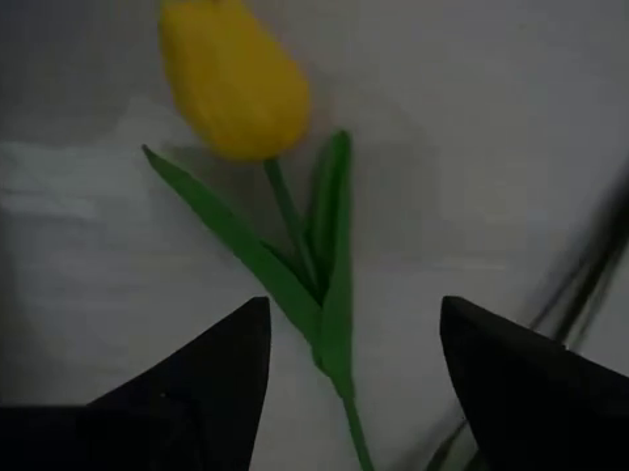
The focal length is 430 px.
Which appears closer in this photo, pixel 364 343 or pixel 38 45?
pixel 38 45

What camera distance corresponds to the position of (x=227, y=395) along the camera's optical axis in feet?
0.229

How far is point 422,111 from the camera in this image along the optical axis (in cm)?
14.8

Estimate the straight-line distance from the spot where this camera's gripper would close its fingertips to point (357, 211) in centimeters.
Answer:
5.8

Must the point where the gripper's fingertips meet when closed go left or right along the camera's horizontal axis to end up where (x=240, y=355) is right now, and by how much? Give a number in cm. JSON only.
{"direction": "left", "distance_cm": 2.5}

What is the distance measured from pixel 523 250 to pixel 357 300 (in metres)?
0.070

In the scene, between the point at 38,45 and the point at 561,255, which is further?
the point at 561,255

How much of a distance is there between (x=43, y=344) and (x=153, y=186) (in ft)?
0.264

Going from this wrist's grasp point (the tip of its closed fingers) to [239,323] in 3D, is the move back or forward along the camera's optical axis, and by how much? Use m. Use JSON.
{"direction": "back", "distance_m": 0.026}

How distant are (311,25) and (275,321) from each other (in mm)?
109

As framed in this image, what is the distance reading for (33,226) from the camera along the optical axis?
0.496 feet

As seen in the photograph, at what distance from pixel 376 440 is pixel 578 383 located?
0.156m

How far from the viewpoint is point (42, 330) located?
0.165m

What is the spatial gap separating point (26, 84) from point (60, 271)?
2.58 inches

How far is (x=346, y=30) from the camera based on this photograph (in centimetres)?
13.8

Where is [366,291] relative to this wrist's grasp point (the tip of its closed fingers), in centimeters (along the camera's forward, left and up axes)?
(6.1, -0.9, -0.2)

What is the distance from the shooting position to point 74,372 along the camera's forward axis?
0.566ft

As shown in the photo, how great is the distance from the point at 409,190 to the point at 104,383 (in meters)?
0.147

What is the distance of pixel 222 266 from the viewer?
162 mm

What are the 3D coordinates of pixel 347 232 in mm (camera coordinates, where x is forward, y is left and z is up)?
(157, -12, 1)

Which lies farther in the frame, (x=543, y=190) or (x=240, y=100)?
(x=543, y=190)

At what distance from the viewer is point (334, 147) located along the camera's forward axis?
14.8cm

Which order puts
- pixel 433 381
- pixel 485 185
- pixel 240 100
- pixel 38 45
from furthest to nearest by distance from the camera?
pixel 433 381
pixel 485 185
pixel 38 45
pixel 240 100

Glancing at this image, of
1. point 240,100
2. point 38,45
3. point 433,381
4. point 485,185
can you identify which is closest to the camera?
point 240,100

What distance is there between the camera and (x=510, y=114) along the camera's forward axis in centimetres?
15.1

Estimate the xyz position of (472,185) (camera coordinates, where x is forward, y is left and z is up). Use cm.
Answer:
(15.9, -5.9, 1.9)

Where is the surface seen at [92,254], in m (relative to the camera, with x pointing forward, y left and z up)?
(0.156, 0.082, -0.007)
